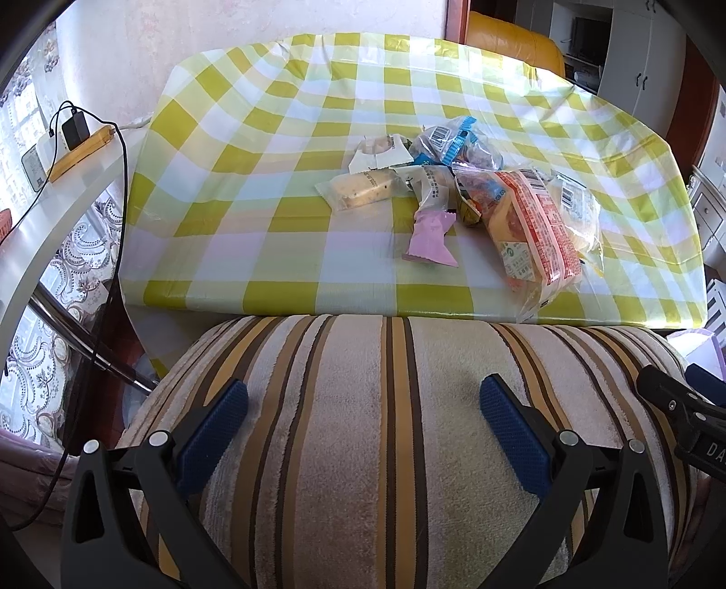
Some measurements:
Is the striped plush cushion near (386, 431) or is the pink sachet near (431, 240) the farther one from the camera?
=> the pink sachet
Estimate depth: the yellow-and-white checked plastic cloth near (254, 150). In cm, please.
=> approximately 32.8 cm
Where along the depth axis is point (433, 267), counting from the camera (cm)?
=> approximately 21.3 cm
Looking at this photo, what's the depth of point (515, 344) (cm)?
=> approximately 13.6 cm
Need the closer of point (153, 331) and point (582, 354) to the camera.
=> point (582, 354)
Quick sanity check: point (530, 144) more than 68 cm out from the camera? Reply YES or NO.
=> NO
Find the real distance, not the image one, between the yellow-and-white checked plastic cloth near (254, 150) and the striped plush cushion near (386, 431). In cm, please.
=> approximately 38.3 cm
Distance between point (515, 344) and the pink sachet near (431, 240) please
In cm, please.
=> approximately 9.7 cm
